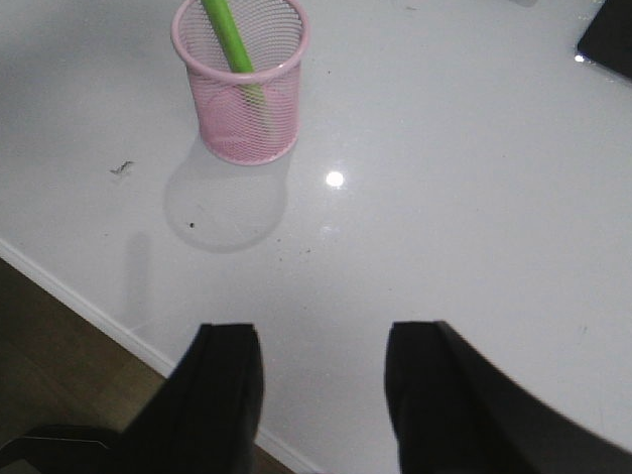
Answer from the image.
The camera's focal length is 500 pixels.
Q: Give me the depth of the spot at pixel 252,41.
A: It's 368 millimetres away.
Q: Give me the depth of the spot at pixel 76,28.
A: It's 441 millimetres away.
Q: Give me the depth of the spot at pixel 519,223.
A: It's 386 millimetres away.
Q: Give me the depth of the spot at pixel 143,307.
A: It's 338 millimetres away.
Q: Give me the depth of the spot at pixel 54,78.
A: It's 416 millimetres away.
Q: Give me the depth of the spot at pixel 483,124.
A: It's 425 millimetres away.
